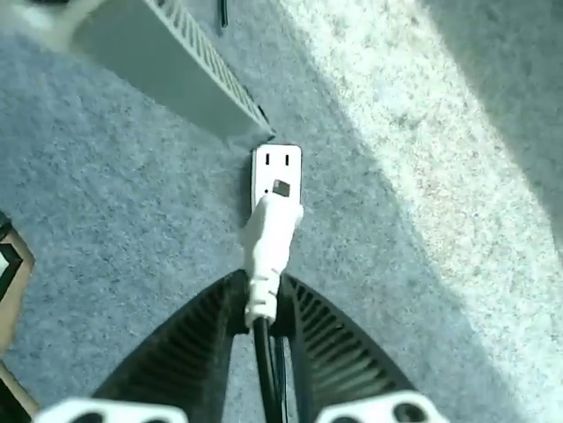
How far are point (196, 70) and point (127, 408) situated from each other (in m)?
0.084

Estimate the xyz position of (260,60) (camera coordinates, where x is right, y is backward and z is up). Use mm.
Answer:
(-19, -253, 96)

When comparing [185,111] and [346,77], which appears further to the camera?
[346,77]

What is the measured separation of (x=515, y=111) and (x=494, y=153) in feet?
0.112

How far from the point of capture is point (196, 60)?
108 mm

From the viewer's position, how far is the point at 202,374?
0.280 ft

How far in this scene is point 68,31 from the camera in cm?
9.5

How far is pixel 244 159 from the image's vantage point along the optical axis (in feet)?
0.831

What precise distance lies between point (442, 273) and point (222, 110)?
0.207 metres

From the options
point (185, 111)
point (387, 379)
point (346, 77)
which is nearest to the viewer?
point (387, 379)

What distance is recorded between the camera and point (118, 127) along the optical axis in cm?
24.3

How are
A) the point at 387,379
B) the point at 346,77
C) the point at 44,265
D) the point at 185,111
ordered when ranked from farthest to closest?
the point at 346,77, the point at 44,265, the point at 185,111, the point at 387,379

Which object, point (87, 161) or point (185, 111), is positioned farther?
point (87, 161)

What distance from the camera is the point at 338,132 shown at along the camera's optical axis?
26.1 centimetres

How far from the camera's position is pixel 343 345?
9.4 centimetres

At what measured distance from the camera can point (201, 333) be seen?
0.098m

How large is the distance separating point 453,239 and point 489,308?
5.6cm

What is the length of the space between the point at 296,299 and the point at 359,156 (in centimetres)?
16.7

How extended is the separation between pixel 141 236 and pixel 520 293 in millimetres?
261

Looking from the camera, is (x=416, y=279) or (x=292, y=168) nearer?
(x=292, y=168)

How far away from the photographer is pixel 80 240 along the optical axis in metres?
0.239

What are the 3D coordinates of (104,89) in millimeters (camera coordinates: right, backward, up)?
(-113, -241, 74)

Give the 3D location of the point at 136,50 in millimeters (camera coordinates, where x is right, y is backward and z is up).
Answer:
(-40, -102, 41)
